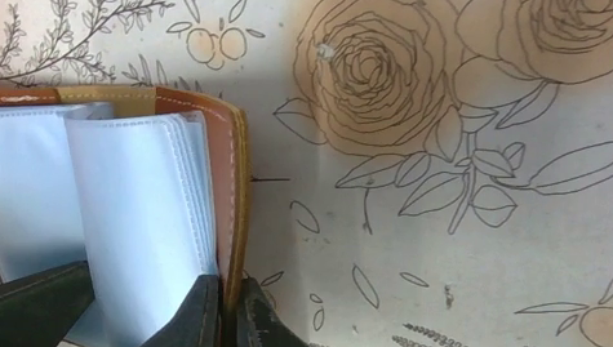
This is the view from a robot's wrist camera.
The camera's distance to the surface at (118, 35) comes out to 16.4 centimetres.
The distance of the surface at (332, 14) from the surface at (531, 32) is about 4.2 centimetres.
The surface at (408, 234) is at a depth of 14.1 centimetres.
